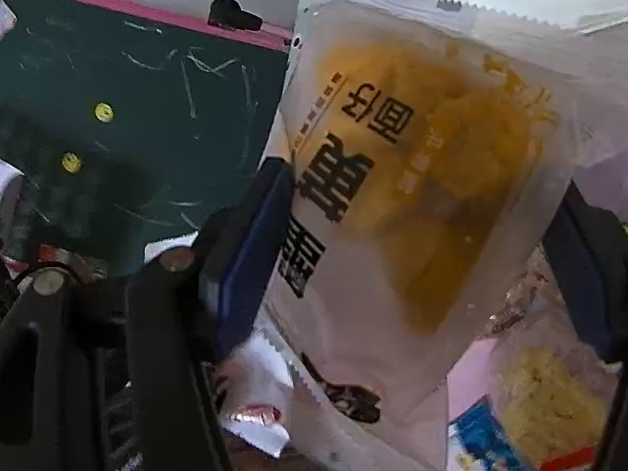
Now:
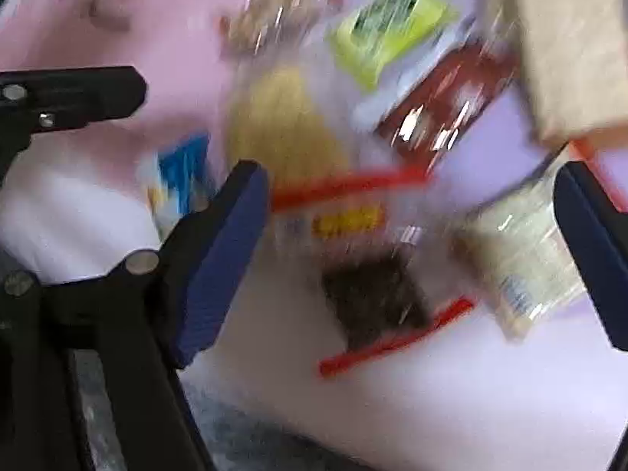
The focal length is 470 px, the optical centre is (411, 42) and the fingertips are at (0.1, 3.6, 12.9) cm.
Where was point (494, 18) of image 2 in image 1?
out of view
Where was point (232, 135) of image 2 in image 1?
[505, 416]
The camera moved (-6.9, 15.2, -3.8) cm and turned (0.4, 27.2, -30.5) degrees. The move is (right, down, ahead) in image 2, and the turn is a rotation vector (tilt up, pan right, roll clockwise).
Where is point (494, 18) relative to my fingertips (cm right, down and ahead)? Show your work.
In image 1: out of view, so can't triangulate
Depth ~ 26.9 cm
Right of the camera = (x - centre x) * depth / focal length = (494 - 411) * 26.9 / 470 = 4.8 cm
Down from the camera = (y - centre y) * depth / focal length = (18 - 42) * 26.9 / 470 = -1.4 cm
From the fingertips = (right, down, depth) - fingertips = (4.8, -1.4, 26.9) - (0.1, 3.6, 12.9) = (4.7, -5.0, 14.0) cm
Between the fingers? no
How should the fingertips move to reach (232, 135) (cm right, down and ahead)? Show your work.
In image 1: (505, 416)
Lens distortion: too large to triangulate
Depth ~ 22.3 cm
Right of the camera ~ -9.0 cm
Down from the camera ~ 4.7 cm
From the fingertips = (right, down, depth) - fingertips = (-9.0, 4.7, 22.3) - (0.1, 3.6, 12.9) = (-9.1, 1.1, 9.4) cm
Between the fingers? no
